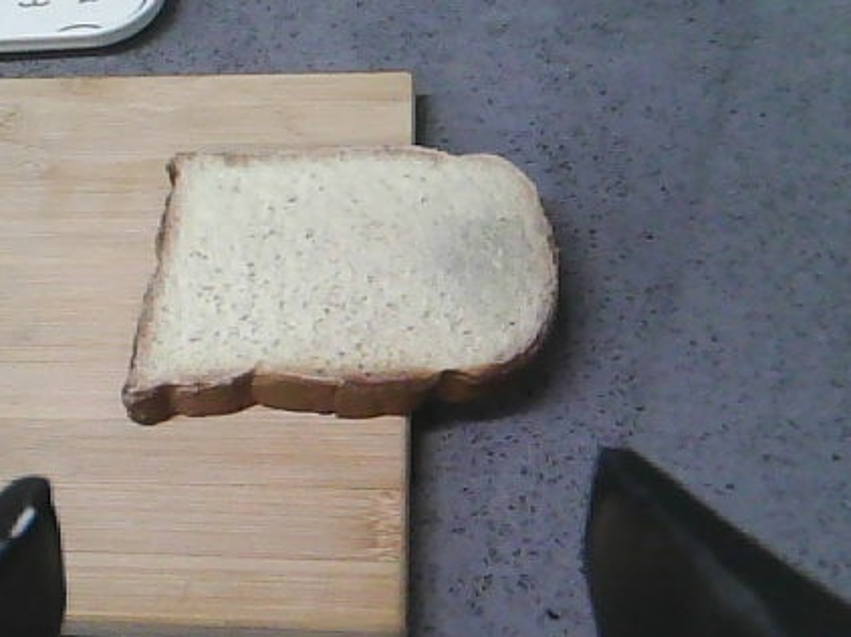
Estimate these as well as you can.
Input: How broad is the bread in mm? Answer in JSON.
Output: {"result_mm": 134}
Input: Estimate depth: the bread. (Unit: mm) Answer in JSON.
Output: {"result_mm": 329}
